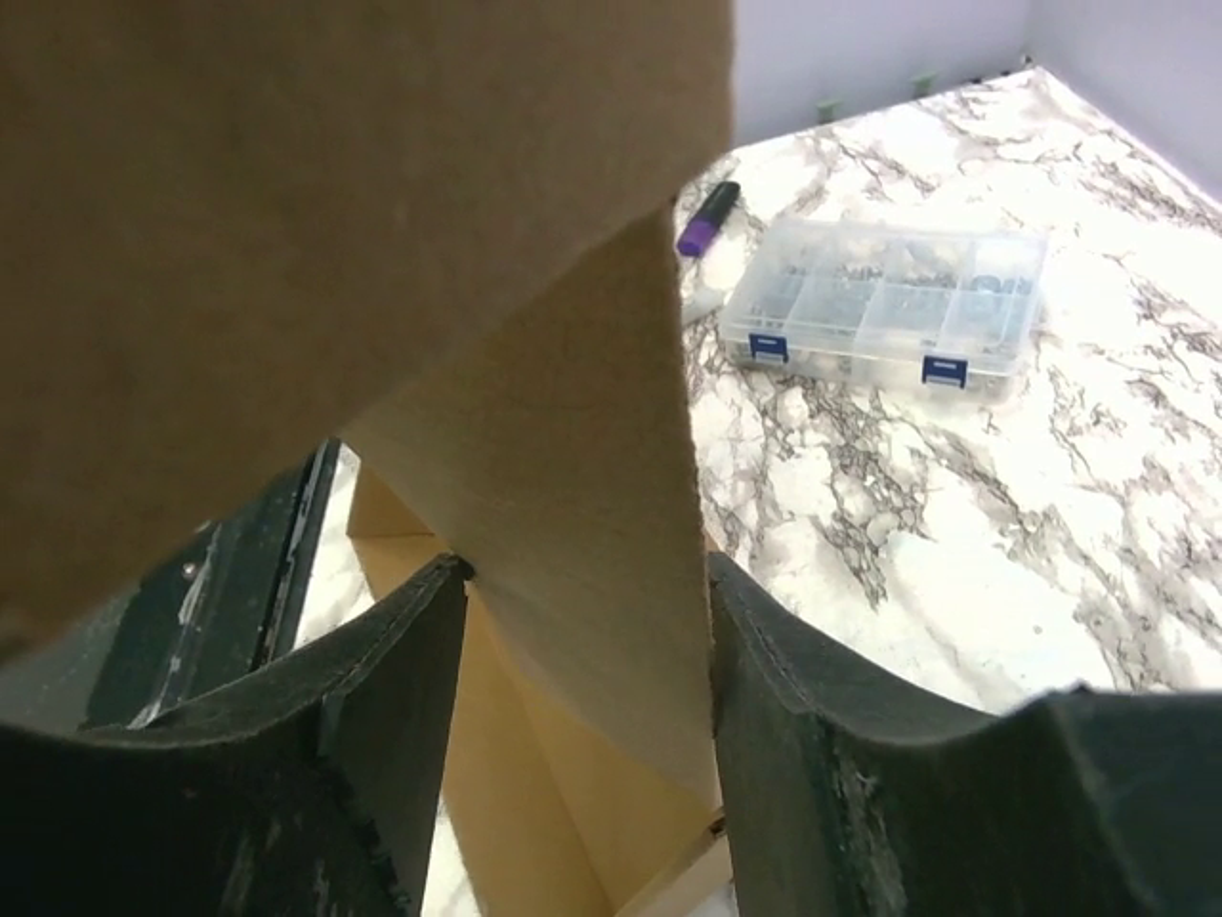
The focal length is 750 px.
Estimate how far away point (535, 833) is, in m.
0.349
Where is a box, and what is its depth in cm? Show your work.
Location: (888, 306)
Endpoints: (740, 283), (1034, 321)
Size in pixels = √((1034 - 740)² + (321 - 283)²) = 296 px
Actual size ≈ 20.1 cm
Distance from the camera = focal length · actual size / size in pixels = 750 · 20.1 / 296 = 50.9 cm
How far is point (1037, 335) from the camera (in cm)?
51.8
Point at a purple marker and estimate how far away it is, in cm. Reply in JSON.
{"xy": [701, 228], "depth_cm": 67.9}
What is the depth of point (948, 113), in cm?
72.4
